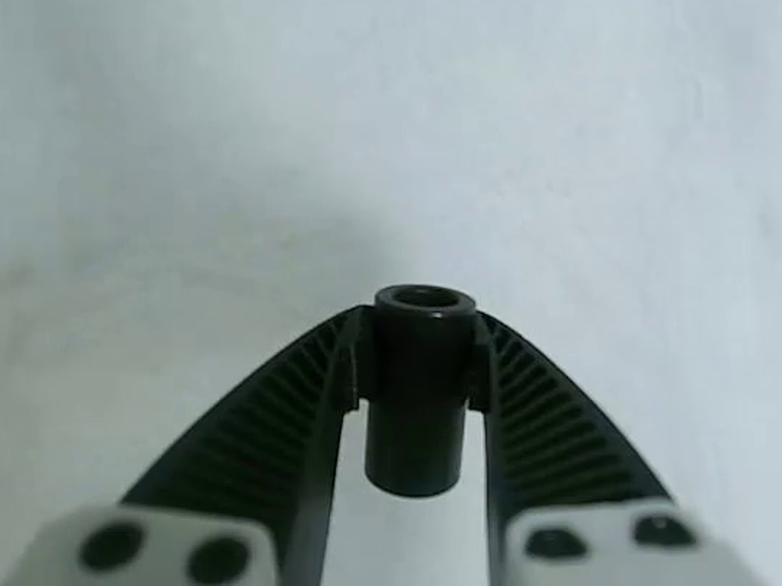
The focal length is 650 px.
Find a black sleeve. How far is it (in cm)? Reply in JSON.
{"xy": [417, 388], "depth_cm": 12.2}
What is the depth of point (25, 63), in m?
0.16
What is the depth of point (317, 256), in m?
0.16
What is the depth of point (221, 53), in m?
0.15
